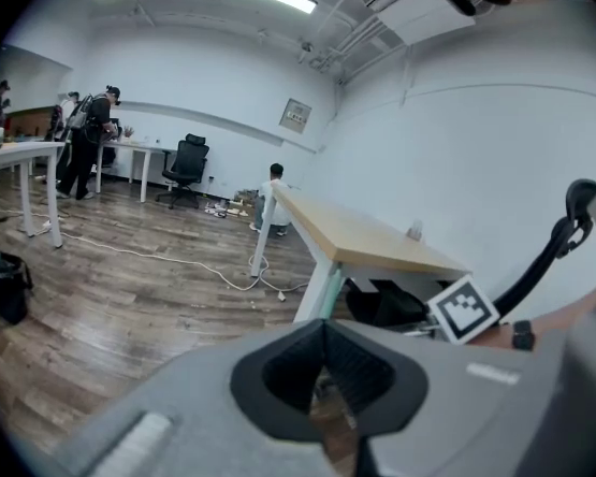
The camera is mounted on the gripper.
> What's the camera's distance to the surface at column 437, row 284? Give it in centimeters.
about 75.2cm
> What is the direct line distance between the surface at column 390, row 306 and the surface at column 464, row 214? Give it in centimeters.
about 86.3cm
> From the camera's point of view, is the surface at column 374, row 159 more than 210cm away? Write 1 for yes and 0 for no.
0
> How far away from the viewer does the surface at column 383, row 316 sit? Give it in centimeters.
about 47.7cm
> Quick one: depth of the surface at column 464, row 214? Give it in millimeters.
about 705mm
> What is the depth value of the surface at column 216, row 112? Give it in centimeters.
about 226.7cm
